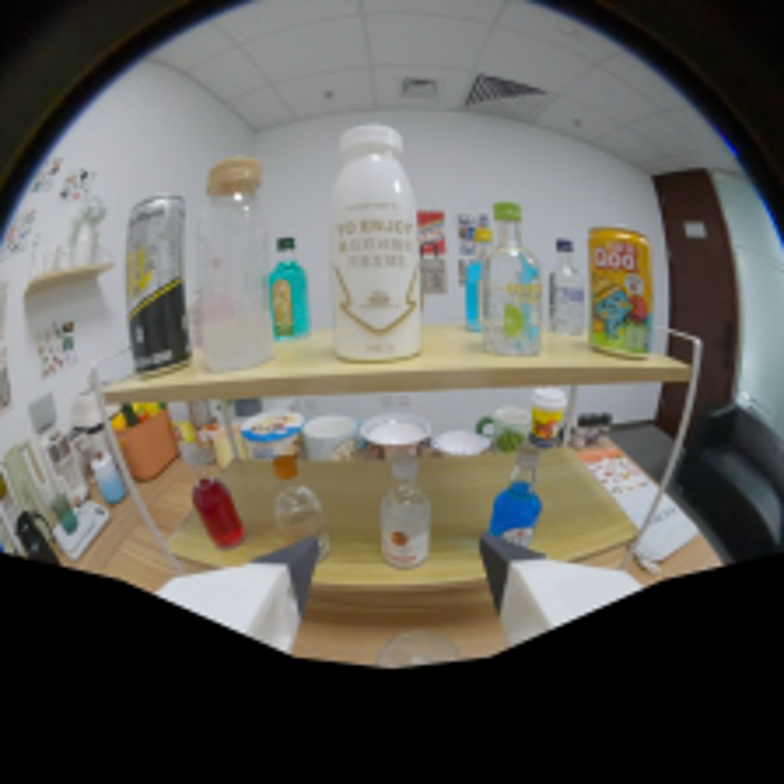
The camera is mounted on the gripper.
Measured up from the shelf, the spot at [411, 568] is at 0.0 cm.
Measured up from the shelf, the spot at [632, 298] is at 21.4 cm.
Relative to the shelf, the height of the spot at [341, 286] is 21.4 cm.
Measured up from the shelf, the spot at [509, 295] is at 20.7 cm.
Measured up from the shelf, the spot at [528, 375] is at 16.7 cm.
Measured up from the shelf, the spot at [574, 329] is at 17.6 cm.
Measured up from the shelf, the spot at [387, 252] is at 23.1 cm.
